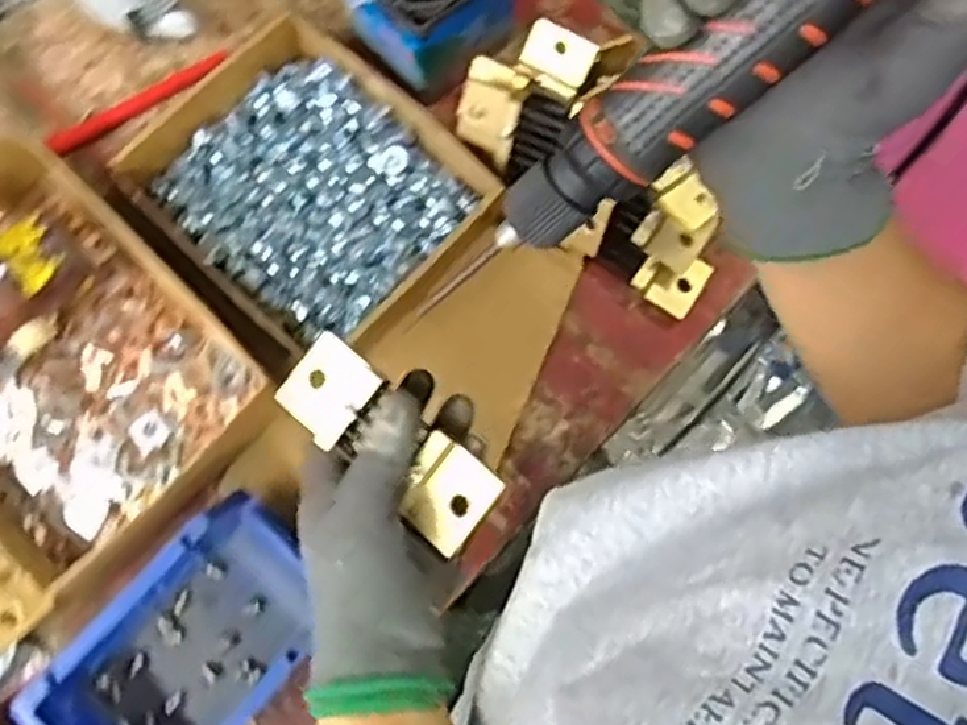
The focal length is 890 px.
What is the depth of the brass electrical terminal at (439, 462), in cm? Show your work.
Opposite edges: (295, 365), (480, 524)
Actual size ≈ 12.6 cm
Apparent size = √((480 − 295)² + (524 − 365)²) = 244 px
Depth = focal length × actual size ÷ apparent size = 890 × 12.6 ÷ 244 = 46.0 cm
